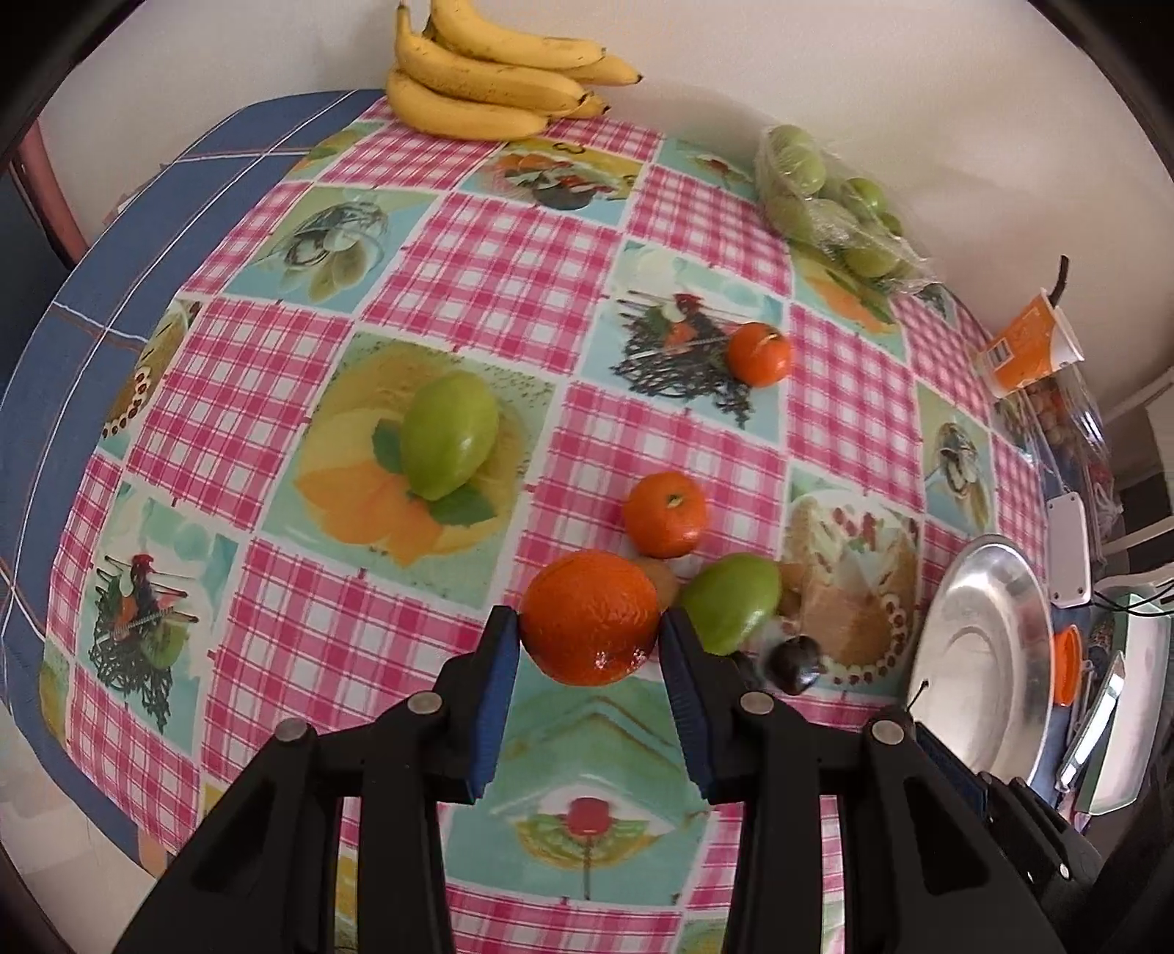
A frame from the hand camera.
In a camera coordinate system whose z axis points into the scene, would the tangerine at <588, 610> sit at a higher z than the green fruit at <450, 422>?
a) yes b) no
b)
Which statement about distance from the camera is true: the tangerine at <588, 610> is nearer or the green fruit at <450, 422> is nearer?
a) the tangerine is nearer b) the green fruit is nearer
a)
